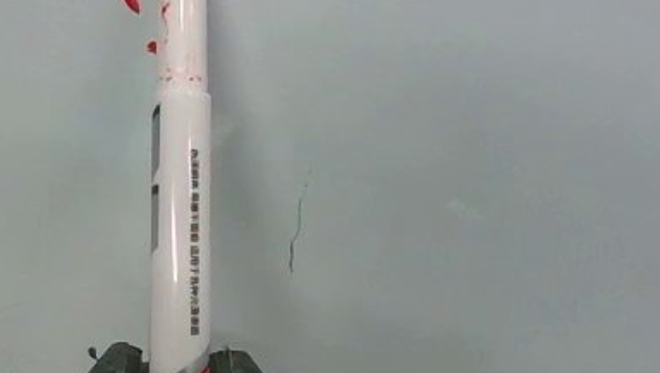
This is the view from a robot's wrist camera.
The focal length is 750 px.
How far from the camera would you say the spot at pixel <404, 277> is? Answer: 16.5 centimetres
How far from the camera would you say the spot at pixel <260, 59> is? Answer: 14.4 centimetres
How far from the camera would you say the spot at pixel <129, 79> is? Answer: 14.8 centimetres
